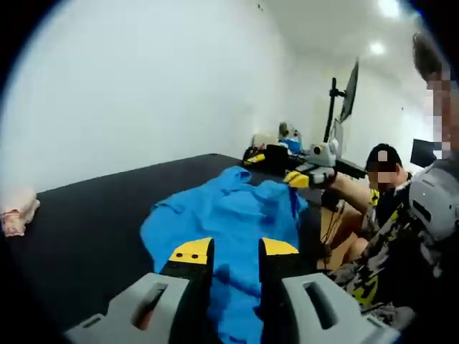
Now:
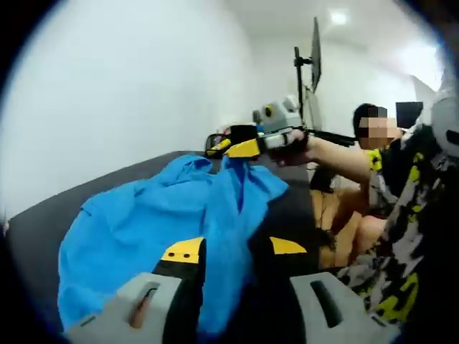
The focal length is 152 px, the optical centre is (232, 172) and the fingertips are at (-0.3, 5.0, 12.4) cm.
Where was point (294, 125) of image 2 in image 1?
[331, 165]
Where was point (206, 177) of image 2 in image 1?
[249, 188]
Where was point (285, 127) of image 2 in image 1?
[326, 166]
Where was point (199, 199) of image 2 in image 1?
[253, 207]
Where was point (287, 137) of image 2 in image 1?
[326, 175]
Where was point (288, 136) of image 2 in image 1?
[326, 174]
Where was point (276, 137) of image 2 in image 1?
[321, 177]
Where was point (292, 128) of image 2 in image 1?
[330, 168]
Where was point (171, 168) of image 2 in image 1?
[226, 177]
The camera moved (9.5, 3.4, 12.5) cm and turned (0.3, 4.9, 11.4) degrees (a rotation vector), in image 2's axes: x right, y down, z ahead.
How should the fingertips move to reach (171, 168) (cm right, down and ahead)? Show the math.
Same point in image 1: (226, 177)
Lens distortion: too large to triangulate
Depth by eye ≈ 34.1 cm
Right of the camera ≈ -14.7 cm
Down from the camera ≈ -0.9 cm
From the fingertips = (right, down, depth) - fingertips = (-14.7, -0.9, 34.1) - (-0.3, 5.0, 12.4) = (-14.4, -5.9, 21.7) cm
If I closed now, would that point be between the fingertips? no
